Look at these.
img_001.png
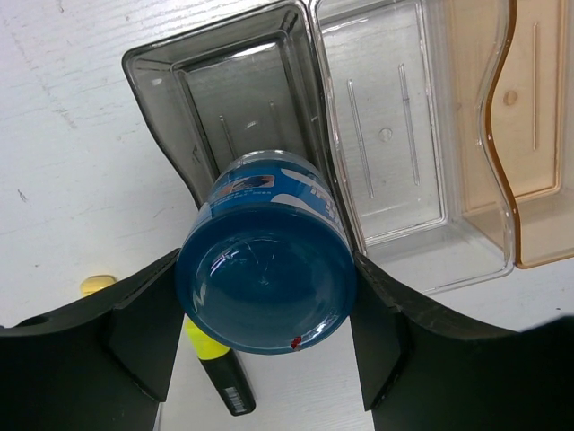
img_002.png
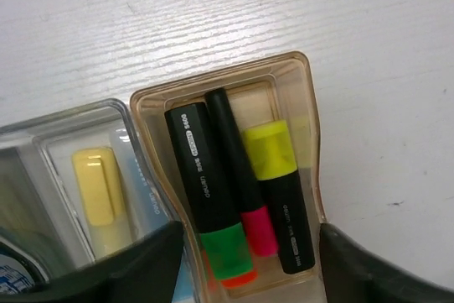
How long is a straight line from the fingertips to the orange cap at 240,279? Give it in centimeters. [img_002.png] approx. 7.4cm
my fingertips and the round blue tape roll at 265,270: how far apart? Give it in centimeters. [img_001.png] approx. 3.0cm
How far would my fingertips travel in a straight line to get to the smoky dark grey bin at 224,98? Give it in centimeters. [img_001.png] approx. 11.4cm
